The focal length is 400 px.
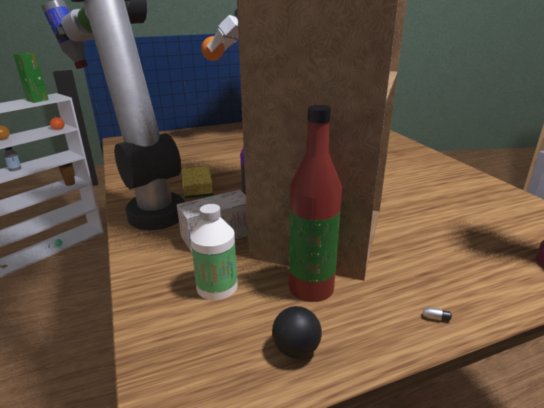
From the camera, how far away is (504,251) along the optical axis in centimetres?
75.8

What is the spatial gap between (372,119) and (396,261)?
295 millimetres

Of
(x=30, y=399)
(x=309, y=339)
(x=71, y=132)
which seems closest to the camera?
(x=309, y=339)

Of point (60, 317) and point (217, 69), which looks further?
point (60, 317)

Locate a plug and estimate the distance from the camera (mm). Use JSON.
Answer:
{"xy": [436, 314], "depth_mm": 594}

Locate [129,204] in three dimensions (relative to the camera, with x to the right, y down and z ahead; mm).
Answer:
(-308, 1, 871)

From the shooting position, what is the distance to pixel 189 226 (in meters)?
0.743

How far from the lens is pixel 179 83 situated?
55.10 inches

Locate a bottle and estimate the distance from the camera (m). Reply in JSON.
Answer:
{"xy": [314, 214], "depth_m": 0.567}

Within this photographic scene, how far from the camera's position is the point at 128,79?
0.762 metres

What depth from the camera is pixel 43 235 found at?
2.299 m

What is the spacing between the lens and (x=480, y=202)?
93.7 cm

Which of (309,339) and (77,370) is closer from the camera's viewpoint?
(309,339)

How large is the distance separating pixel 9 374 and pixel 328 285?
1.412 meters

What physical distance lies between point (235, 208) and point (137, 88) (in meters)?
0.297

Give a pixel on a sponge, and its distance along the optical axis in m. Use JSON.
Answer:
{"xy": [197, 182], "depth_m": 0.966}

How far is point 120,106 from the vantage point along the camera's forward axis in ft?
2.534

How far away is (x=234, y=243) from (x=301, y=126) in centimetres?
20.9

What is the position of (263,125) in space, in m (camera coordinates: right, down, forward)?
(-0.013, -0.121, 0.620)

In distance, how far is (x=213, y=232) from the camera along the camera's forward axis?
23.73 inches
